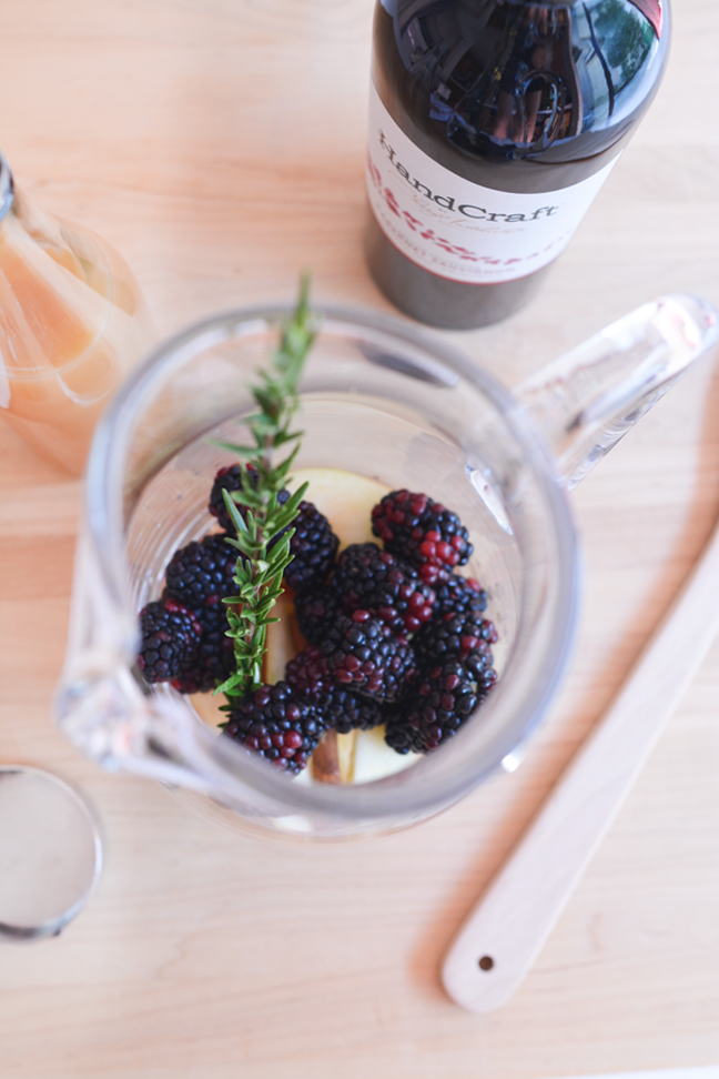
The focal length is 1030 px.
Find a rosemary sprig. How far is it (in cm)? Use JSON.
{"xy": [265, 504], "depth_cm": 23.3}
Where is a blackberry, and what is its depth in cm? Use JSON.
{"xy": [435, 708], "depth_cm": 29.1}
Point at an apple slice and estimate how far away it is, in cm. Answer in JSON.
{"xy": [343, 501], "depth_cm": 34.8}
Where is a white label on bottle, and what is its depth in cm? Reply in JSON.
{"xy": [465, 211], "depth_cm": 30.3}
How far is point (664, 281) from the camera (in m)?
0.41
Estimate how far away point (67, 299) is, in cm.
32.5
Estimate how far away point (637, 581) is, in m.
0.39
